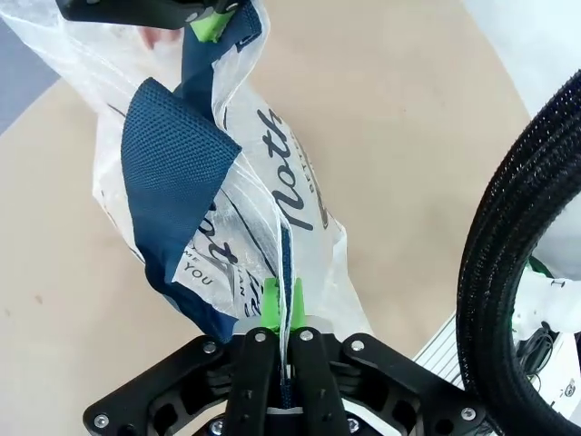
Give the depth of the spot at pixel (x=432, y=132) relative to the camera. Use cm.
About 43.8 centimeters from the camera.
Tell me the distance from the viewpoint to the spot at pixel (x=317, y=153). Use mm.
Roughly 392 millimeters from the viewpoint.
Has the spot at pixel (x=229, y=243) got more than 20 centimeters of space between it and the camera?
No
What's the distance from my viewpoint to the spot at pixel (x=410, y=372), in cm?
Looks like 9.1 centimeters.
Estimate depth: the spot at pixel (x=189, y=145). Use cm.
Estimated at 9.1 centimeters.
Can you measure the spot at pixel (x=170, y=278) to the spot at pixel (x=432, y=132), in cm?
About 42.4 centimeters apart.
